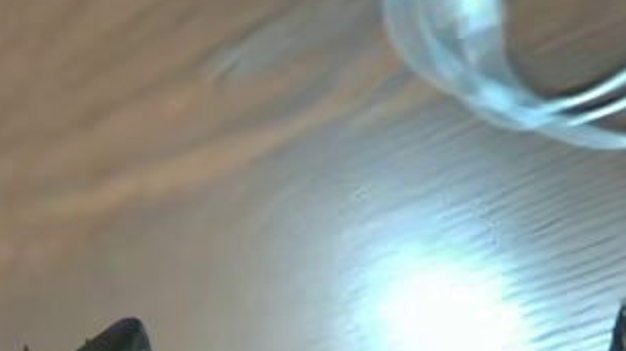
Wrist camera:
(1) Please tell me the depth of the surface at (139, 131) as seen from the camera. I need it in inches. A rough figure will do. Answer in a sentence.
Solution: That's 12 inches.
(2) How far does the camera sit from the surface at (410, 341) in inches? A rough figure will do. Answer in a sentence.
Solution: It's 12 inches away.
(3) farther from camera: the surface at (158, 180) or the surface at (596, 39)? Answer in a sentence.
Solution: The surface at (158, 180) is the farther one.
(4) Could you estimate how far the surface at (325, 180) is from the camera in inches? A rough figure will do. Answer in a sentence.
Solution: Its depth is about 11 inches.
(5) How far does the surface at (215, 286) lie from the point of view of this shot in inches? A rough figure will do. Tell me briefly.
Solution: Around 12 inches.
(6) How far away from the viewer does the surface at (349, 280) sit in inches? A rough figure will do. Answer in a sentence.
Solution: I'd estimate 11 inches.
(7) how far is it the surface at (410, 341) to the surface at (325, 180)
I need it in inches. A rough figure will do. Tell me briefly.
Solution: Best guess: 3 inches.
